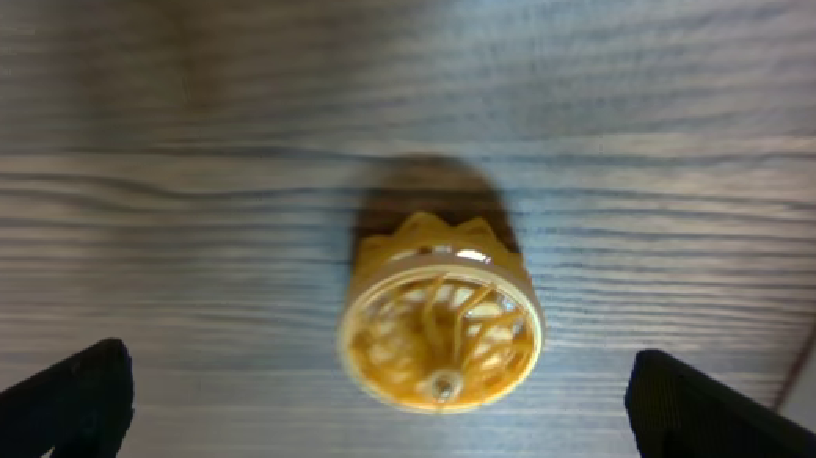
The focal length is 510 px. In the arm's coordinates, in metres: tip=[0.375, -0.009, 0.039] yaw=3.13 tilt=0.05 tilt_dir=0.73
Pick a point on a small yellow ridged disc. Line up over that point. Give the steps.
Small yellow ridged disc: at (441, 327)
Going straight down, the gripper lands at: (383, 276)
Error right in the image: about 0.014 m
Error up in the image: about -0.013 m
Image right, in the arm's axes = (cos(yaw), sin(yaw)) = (cos(3.13), sin(3.13)) = (-1.000, 0.012)
Image up, in the arm's axes = (-sin(yaw), cos(yaw)) = (-0.012, -1.000)
Move = error right * image right + error up * image up = 0.014 * (-1.000, 0.012) + (-0.013) * (-0.012, -1.000) = (-0.014, 0.013) m
Goal = tip + move = (0.375, -0.009) + (-0.014, 0.013) = (0.361, 0.004) m
Length of the move = sqrt((-0.014)^2 + 0.013^2) = 0.019 m
Lined up before moving (within 0.02 m)? 0.019 < 0.02, so yes
